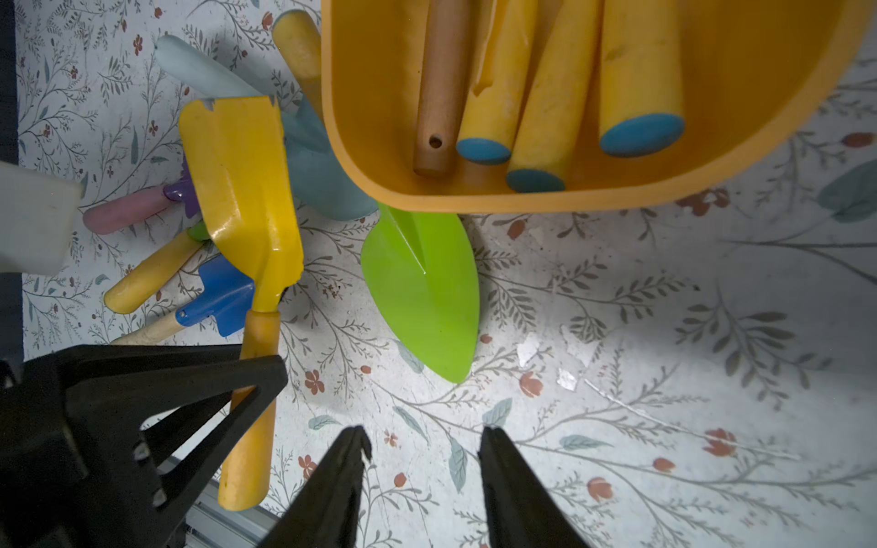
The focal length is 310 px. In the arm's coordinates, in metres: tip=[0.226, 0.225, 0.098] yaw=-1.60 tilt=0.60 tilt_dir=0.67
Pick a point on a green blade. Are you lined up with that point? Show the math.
Green blade: pixel (421, 284)
Going straight down, the gripper lands at: (489, 359)
Error right in the image ≈ -0.041 m
Error up in the image ≈ 0.041 m
Image right, in the arm's axes = (cos(yaw), sin(yaw)) = (cos(-1.60), sin(-1.60)) = (-0.029, -1.000)
Image up, in the arm's axes = (-sin(yaw), cos(yaw)) = (1.000, -0.029)
Move = error right * image right + error up * image up = -0.041 * (-0.029, -1.000) + 0.041 * (1.000, -0.029) = (0.042, 0.040) m
New position = tip + move = (0.226, 0.225) + (0.042, 0.040) = (0.268, 0.265) m
Distance to move = sqrt(0.042^2 + 0.040^2) = 0.058 m
Lined up (within 0.02 m)? 0.058 >= 0.02, so no
